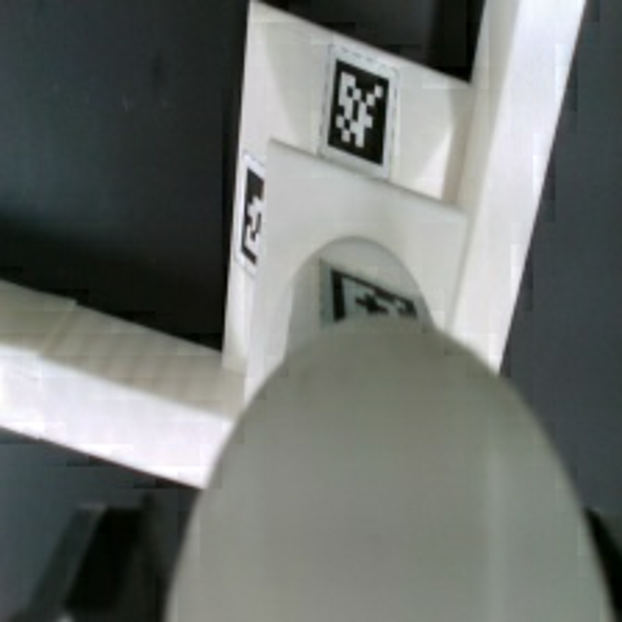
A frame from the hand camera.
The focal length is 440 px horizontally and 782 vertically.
Depth comparison between the spot at pixel <4, 534> and the spot at pixel <576, 106>: which is farther? The spot at pixel <4, 534>
Let me know the depth of the spot at pixel <345, 29>. (in inches) A rough figure will do. Around 7 inches
What's the camera depth reading for the spot at pixel <501, 179>, in inches? A rough figure will do. Around 6 inches
Please report the distance between the lens and the spot at pixel <276, 192>. (in inches) A rough figure will do. Around 5 inches
Give me the depth of the spot at pixel <534, 31>. (in inches) A rough figure will do. Around 6 inches
Distance of the spot at pixel <359, 101> from the lens, in inches? A rough figure will do. Around 6 inches
What distance separates the spot at pixel <534, 31> from the spot at pixel <501, 179>, in inches? A rough figure will do. Around 1 inch
